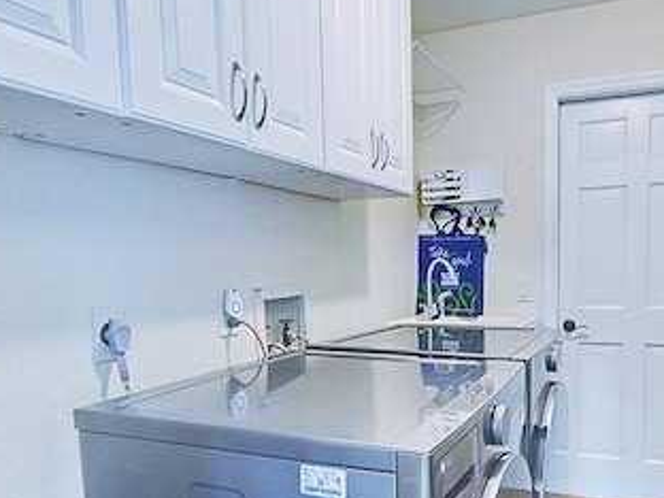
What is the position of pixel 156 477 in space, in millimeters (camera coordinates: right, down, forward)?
(-328, 454, 1077)

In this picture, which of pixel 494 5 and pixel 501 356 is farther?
pixel 494 5

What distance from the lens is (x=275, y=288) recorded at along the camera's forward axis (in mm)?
1858

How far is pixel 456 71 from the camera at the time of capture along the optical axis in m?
2.81

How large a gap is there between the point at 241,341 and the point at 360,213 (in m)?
0.91

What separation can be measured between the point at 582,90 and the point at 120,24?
2133 millimetres

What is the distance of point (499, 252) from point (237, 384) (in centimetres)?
170

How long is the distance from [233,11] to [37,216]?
59 cm

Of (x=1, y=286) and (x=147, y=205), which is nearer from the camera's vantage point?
(x=1, y=286)

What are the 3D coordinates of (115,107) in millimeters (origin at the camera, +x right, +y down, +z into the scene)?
(-343, -228, 1036)

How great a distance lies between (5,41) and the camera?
0.89 metres

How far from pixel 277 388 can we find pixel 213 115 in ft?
2.09

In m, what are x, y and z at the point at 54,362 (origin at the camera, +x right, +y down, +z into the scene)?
(-0.56, 0.25, 1.24)

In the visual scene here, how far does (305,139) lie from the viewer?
1464mm

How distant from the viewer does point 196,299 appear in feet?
5.18

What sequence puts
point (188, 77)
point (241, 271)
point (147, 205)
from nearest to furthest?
point (188, 77) < point (147, 205) < point (241, 271)

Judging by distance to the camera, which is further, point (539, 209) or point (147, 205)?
point (539, 209)

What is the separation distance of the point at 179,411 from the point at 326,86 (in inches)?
36.8

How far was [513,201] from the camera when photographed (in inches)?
103

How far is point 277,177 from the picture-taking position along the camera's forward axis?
1.71 metres

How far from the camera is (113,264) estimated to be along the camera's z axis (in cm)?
138

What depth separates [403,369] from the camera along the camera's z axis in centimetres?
147

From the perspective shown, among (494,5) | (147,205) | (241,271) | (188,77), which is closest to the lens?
(188,77)
